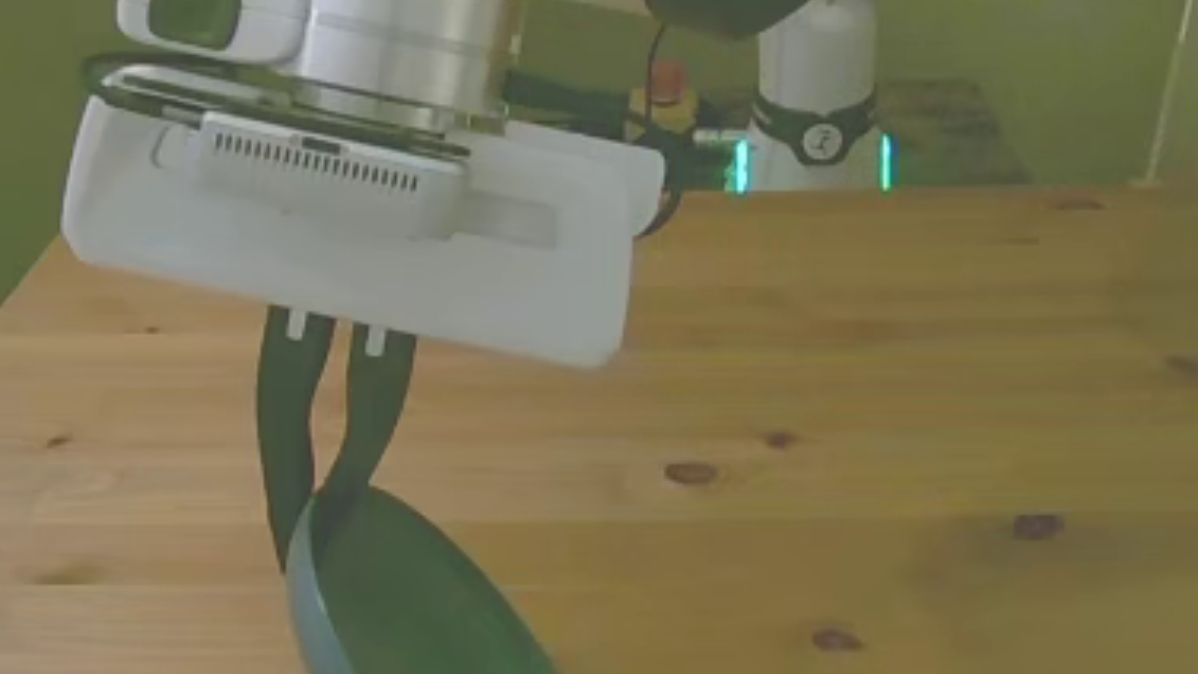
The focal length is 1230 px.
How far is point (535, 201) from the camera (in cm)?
42.3
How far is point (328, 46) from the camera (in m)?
0.392
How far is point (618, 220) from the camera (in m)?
0.420
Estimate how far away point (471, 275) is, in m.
0.425
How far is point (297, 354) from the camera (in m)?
0.439
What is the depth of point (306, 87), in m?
0.418
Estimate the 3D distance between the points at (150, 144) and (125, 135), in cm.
0.9
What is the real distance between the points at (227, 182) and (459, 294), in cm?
8.8
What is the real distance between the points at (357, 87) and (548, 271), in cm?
8.8
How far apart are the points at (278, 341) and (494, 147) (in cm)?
10.5
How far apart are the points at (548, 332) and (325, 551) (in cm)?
11.7
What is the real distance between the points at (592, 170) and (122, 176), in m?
0.162
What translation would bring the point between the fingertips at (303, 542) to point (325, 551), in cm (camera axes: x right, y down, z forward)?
1.1, 0.1, -1.2
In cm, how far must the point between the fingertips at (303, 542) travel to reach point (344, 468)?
3.9
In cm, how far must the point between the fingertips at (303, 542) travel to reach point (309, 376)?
6.6
